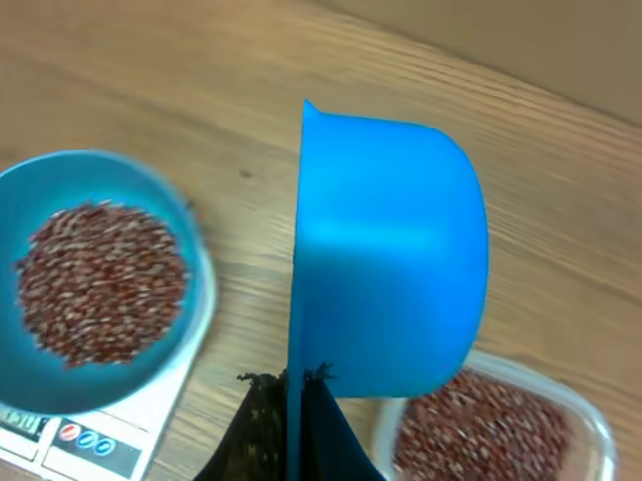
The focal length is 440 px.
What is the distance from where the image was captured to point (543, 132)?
426mm

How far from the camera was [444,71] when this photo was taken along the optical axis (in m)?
0.43

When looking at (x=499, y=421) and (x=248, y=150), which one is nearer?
(x=499, y=421)

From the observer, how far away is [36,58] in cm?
39.0

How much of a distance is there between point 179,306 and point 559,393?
0.28 meters

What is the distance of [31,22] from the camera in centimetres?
39.6

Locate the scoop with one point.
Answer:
[391,254]

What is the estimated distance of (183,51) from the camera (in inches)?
15.98

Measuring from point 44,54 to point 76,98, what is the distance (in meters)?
0.06

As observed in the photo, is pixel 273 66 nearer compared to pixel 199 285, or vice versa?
pixel 199 285

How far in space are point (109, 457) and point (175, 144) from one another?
26.2 centimetres

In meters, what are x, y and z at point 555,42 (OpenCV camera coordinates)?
(0.234, -0.198, 0.440)

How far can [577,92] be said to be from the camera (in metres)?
0.44

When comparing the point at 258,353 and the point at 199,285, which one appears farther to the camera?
the point at 258,353

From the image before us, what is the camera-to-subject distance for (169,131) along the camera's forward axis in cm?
39.0

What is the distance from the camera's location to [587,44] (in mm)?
444

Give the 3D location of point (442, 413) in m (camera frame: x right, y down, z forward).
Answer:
(0.093, 0.134, 0.339)

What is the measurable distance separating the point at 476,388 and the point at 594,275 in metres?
0.16
